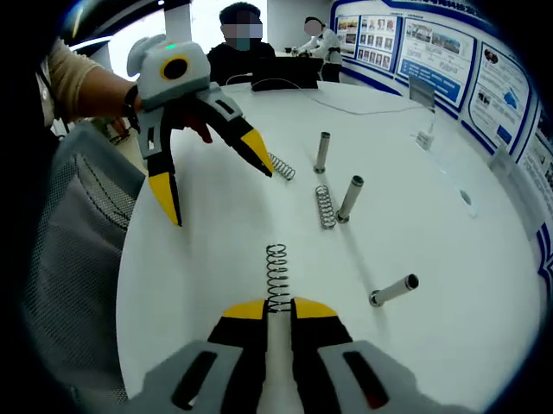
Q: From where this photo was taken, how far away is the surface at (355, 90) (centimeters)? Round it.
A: ~57 centimeters.
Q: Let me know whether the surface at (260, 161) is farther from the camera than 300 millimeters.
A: No.
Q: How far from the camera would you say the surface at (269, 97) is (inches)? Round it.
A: ~17 inches.
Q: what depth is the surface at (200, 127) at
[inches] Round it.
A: ~8 inches.
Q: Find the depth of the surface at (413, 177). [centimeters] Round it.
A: ~25 centimeters.
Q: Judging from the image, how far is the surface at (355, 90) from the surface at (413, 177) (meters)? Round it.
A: ~0.55 meters.
